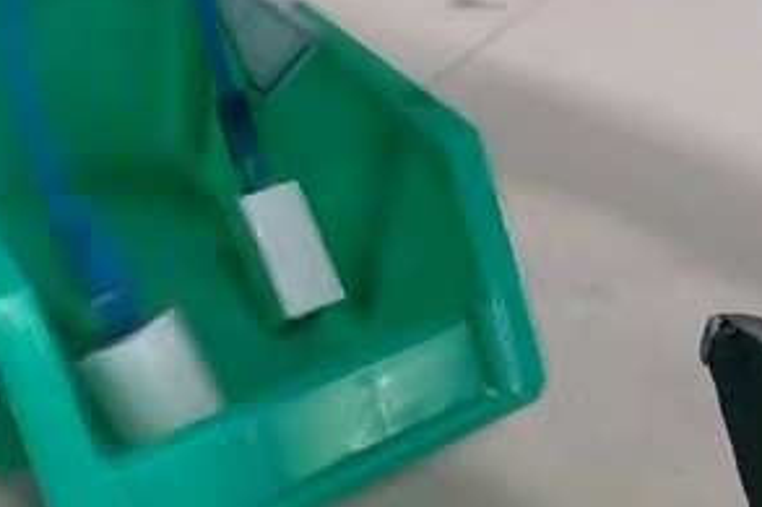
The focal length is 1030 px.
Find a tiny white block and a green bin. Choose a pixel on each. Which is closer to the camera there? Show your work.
Tiny white block: at (305, 282), depth ≈ 27.9 cm
Green bin: at (341, 396), depth ≈ 22.1 cm
Comparison: 22.1 < 27.9
Closer: green bin
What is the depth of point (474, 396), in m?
0.238
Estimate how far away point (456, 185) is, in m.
0.236
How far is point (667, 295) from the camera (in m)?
0.308
